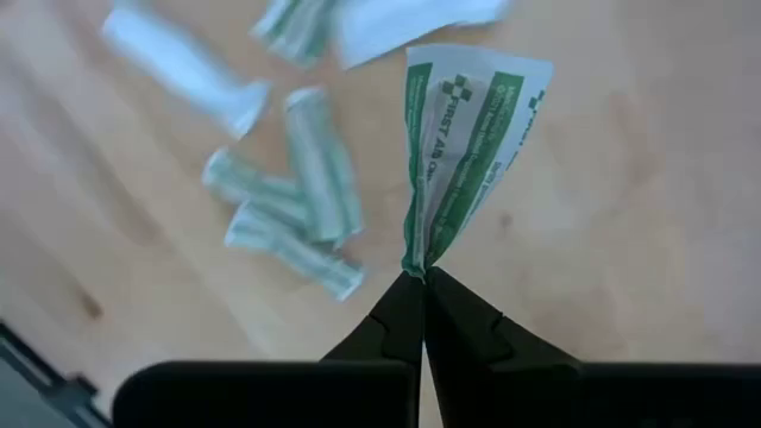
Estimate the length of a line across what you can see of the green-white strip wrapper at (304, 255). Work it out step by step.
True span: about 8.9 cm
Endpoints: (234, 221), (361, 283)
Span in the image = sqrt((361 - 234)^2 + (283 - 221)^2) = 141 px
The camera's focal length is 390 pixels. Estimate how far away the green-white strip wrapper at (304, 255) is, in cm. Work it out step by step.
Depth = focal length * true span / span in the image = 390 * 8.9 / 141 = 24.6 cm
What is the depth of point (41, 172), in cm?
24.5
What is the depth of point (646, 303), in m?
0.230
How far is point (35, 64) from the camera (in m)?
0.216
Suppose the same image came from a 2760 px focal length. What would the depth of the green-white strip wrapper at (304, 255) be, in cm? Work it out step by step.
Depth = focal length * true span / span in the image = 2760 * 8.9 / 141 = 174.2 cm
